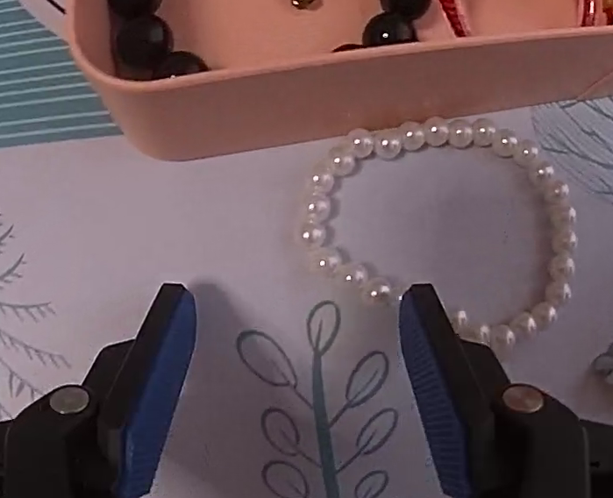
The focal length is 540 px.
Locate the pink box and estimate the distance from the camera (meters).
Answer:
(367, 117), 0.143 meters

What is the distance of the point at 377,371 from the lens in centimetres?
14.6

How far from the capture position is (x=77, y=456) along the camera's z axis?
0.068 meters

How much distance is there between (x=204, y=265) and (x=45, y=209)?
4.9 centimetres

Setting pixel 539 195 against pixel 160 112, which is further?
pixel 539 195

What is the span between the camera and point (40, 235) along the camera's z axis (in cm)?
14.0

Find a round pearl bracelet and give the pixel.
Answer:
[437,231]

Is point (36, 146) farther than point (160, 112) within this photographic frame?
Yes

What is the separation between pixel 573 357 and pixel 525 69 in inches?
3.51

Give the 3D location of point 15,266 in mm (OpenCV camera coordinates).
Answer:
(-82, 8, 138)

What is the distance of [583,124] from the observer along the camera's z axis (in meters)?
0.166

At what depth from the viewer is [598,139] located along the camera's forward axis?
0.165 m

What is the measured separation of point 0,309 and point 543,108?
18.1 cm

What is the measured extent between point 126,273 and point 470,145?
108 mm

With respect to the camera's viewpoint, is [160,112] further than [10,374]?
No

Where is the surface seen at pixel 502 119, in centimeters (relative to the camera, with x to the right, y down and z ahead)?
(6.3, -4.0, 16.2)

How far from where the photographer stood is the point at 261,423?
0.141 metres

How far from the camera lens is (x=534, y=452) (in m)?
0.067

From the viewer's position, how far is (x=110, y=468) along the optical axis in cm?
6.8
